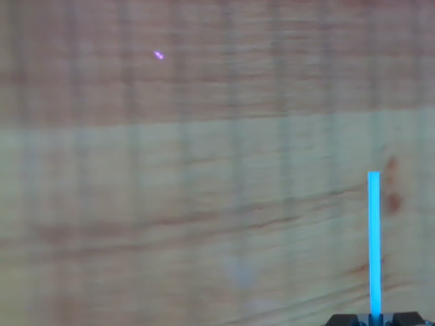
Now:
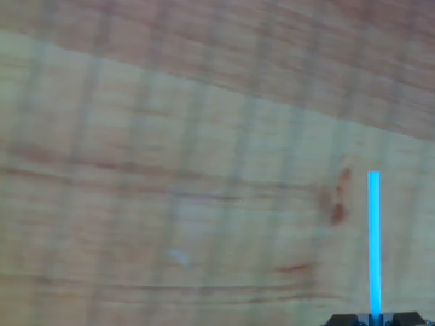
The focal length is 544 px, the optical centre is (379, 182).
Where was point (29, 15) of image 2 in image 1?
[53, 103]
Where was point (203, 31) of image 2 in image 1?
[217, 68]
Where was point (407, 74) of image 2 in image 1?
[424, 46]
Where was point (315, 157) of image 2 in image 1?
[359, 155]
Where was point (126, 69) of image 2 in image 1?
[158, 127]
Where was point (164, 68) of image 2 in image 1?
[193, 114]
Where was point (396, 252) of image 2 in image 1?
out of view
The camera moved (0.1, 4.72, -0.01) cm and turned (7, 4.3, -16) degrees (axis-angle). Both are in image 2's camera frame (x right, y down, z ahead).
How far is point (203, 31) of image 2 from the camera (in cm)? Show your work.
Match in image 1: (217, 68)
Lens distortion: small
Corrected for the turn = (217, 68) rotated by (-7, -4.3, 16) degrees = (205, 88)
Disparity in y = 88 - 31 = 57 px
Pixels from centre = 88 - 182 = -94 px
Depth = (focal length * move down - pixels from centre * move ahead) / disparity = (544 * 4.72 - (-94) * (-0.01)) / 57 = (2567.68 - 0.94) / 57 = 2566.74 / 57 = 45.0 cm
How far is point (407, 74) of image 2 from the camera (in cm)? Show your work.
Match in image 1: (424, 46)
Lens distortion: small
Corrected for the turn = (424, 46) rotated by (-7, -4.3, 16) degrees = (409, 126)
Disparity in y = 126 - 74 = 52 px
Pixels from centre = 126 - 182 = -56 px
Depth = (focal length * move down - pixels from centre * move ahead) / disparity = (544 * 4.72 - (-56) * (-0.01)) / 52 = (2567.68 - 0.56) / 52 = 2567.12 / 52 = 49.4 cm
